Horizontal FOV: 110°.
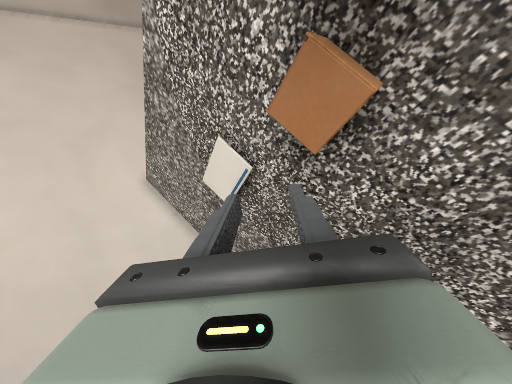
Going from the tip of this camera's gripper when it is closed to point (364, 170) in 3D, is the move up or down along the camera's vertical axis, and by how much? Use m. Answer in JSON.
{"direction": "up", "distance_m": 0.037}

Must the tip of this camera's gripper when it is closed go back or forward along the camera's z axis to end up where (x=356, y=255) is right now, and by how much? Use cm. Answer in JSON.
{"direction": "back", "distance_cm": 12.4}

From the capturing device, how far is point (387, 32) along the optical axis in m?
0.17

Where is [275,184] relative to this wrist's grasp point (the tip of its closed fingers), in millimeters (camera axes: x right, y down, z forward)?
(28, -22, 156)

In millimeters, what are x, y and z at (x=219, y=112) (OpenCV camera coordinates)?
(-66, -145, 331)

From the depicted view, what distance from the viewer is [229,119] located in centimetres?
32.6

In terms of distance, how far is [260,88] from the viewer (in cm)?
26.7

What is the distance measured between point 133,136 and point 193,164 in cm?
48.8

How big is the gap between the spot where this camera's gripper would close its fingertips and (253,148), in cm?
16.8

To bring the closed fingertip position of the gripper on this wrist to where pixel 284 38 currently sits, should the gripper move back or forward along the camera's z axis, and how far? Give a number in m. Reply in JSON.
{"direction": "forward", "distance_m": 0.035}

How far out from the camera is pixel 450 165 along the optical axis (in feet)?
0.64

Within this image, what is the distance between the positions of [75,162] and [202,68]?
1.971ft

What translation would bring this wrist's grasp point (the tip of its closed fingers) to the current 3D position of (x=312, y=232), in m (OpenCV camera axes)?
(0.021, 0.013, -0.090)

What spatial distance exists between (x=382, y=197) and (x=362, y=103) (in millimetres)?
146

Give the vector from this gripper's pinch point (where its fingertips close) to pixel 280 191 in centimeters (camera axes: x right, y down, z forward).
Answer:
(3.8, -0.9, 15.7)

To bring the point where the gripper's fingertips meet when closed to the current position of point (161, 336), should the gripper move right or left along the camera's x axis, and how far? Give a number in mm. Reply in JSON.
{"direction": "left", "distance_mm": 33}

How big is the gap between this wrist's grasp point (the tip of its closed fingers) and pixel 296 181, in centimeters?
14.3

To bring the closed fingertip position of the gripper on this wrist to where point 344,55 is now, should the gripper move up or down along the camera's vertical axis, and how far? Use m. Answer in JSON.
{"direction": "up", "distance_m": 0.141}

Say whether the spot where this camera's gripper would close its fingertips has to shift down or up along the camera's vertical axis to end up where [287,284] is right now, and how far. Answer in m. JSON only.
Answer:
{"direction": "down", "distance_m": 0.020}

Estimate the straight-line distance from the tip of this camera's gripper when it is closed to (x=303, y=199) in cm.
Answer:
5.6
